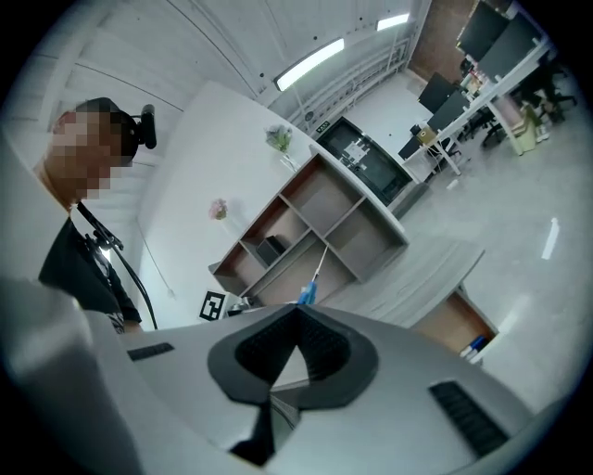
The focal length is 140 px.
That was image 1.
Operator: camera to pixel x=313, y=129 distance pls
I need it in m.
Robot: ~2.771 metres
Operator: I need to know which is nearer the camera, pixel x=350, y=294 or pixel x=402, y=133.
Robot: Pixel x=350, y=294
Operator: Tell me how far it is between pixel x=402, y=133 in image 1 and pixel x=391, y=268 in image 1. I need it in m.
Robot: ~3.896 metres
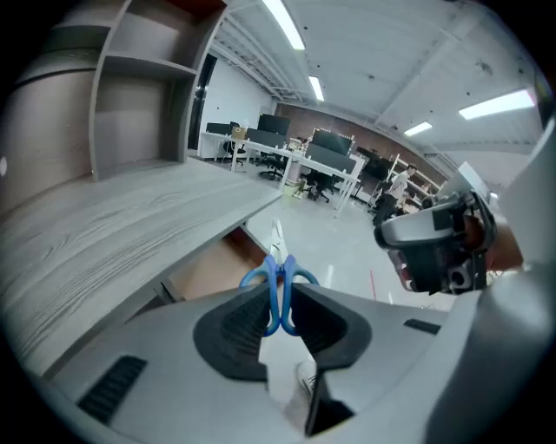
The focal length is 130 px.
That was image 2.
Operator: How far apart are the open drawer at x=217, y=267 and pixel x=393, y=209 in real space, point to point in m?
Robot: ~3.574 metres
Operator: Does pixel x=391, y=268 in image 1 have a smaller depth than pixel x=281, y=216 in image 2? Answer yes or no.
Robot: Yes
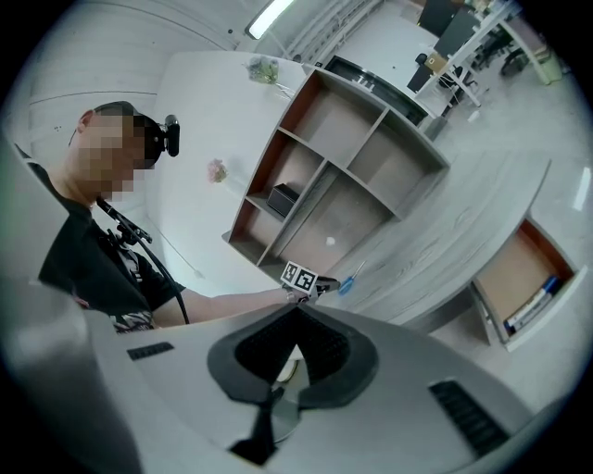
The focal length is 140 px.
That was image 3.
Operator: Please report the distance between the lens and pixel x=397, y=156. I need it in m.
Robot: ~0.410 metres
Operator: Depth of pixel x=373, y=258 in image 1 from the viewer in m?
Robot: ~0.614 metres
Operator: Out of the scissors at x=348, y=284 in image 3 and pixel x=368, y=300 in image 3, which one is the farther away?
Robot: The scissors at x=348, y=284 in image 3
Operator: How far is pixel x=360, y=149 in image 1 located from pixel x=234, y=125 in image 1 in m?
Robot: ~3.327 metres
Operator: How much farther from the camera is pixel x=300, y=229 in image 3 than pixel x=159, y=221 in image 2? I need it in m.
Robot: 0.549 metres
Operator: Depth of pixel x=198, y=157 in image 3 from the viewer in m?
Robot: ~0.731 metres
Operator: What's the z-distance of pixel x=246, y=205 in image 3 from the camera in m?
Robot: ~0.598 metres
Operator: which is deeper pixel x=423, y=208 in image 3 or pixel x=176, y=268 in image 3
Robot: Pixel x=176, y=268 in image 3
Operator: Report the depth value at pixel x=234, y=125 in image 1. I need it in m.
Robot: ~0.758 metres
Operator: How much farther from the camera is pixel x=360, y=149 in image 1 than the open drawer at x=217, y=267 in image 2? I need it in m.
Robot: 2.798 metres
